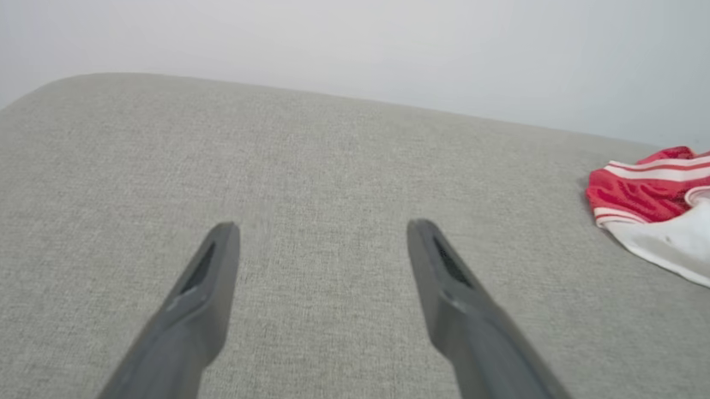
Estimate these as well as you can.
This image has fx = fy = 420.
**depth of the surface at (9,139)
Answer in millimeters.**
318 mm from the camera.

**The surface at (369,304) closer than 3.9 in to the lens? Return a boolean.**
False

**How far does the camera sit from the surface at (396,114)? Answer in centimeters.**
41.9 cm or so.

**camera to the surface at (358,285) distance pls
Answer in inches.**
Looks like 9.5 in.

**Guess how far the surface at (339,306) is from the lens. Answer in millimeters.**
Estimated at 230 mm.

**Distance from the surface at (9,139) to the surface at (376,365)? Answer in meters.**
Looks like 0.336 m.

